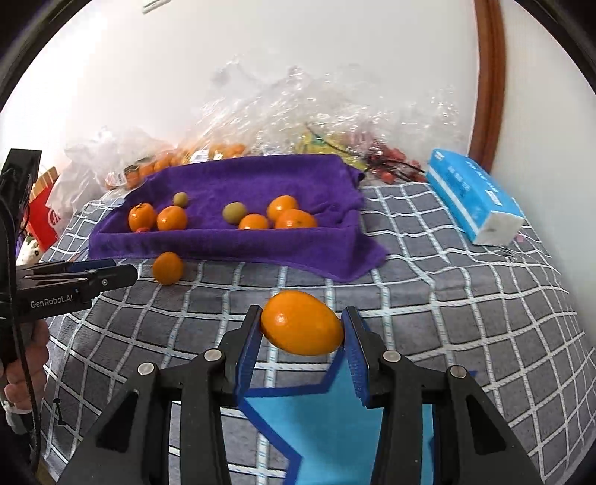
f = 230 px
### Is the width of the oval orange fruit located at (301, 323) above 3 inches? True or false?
false

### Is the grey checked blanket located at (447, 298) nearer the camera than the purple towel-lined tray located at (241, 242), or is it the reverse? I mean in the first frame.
the grey checked blanket

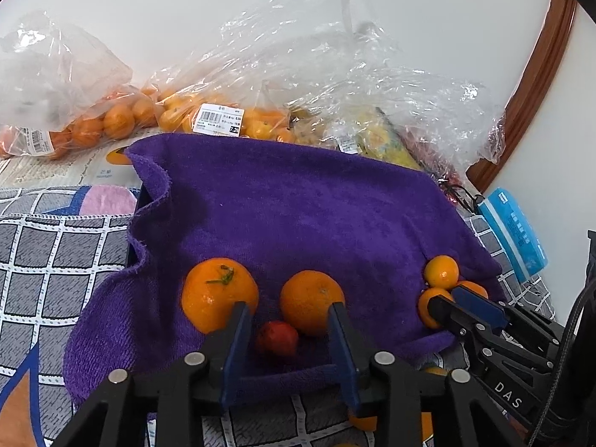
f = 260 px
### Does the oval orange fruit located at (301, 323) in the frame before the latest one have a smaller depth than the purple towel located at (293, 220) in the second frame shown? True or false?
true

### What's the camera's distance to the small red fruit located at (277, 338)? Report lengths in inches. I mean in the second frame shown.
5.3 inches

